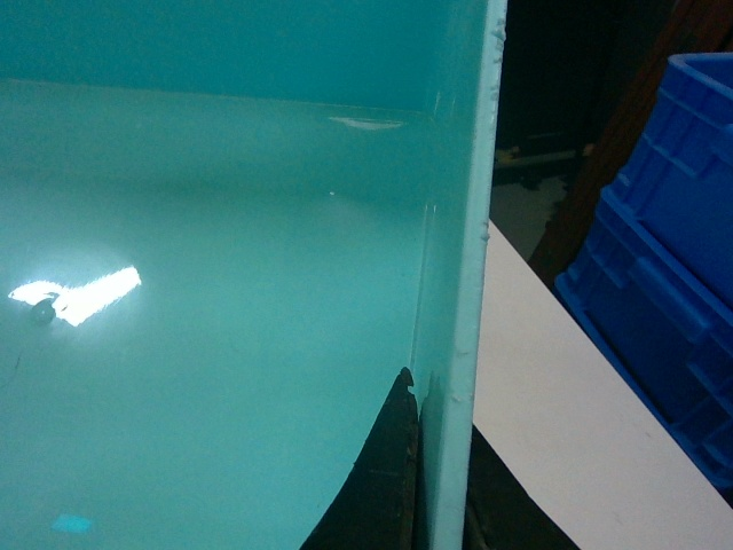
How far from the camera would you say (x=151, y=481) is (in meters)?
0.15

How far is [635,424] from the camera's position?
380 millimetres

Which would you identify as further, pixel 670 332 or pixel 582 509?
pixel 670 332

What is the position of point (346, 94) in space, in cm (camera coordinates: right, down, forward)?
(-1.2, -8.0, 19.4)

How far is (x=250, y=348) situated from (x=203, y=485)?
0.156ft

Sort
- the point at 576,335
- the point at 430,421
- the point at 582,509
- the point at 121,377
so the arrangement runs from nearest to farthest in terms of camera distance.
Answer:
the point at 430,421
the point at 121,377
the point at 582,509
the point at 576,335

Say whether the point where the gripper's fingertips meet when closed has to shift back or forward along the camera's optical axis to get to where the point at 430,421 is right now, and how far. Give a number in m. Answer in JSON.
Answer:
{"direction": "back", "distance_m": 0.023}

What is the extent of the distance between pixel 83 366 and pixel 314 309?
87 millimetres

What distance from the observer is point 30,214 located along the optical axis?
18.6 cm

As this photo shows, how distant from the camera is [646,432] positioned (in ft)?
1.23

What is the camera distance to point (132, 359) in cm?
16.7

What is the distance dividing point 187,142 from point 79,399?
0.11 meters

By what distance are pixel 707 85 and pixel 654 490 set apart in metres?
0.38

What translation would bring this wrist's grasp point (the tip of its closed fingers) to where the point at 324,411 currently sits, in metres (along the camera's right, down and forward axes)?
(-0.026, 0.021, 0.058)

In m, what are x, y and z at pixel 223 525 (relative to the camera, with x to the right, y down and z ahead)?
(-0.049, 0.078, 0.147)

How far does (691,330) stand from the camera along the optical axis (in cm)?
48.6

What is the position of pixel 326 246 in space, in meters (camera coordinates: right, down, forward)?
(-0.019, -0.015, 0.180)

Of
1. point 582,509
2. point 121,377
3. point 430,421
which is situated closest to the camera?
point 430,421

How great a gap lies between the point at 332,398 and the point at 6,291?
0.438 ft

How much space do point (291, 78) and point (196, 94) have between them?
0.04m

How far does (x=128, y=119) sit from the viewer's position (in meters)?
0.20

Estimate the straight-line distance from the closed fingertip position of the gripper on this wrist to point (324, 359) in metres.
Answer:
0.07

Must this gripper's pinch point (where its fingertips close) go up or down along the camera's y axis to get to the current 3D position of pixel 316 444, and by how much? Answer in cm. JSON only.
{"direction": "down", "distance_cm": 3.1}

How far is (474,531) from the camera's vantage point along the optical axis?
6.2 cm

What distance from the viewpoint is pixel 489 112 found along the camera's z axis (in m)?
0.08

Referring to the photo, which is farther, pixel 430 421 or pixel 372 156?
pixel 372 156

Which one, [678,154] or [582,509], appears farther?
[678,154]
